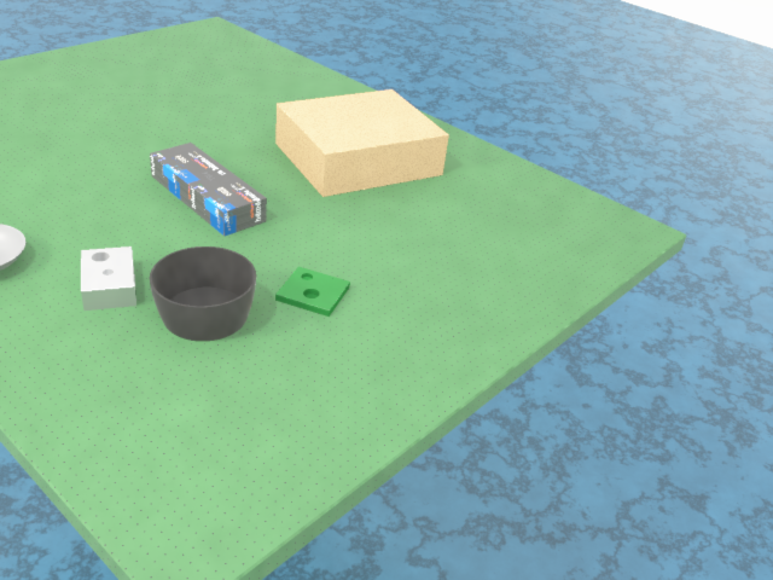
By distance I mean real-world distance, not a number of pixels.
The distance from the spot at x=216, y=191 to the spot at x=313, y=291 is 22.3 cm.
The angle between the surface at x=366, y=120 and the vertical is 90 degrees.
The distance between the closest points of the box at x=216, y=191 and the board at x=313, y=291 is 12.1 cm.
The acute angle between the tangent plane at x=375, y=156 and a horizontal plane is 90 degrees.
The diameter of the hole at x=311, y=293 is 2.0 cm.
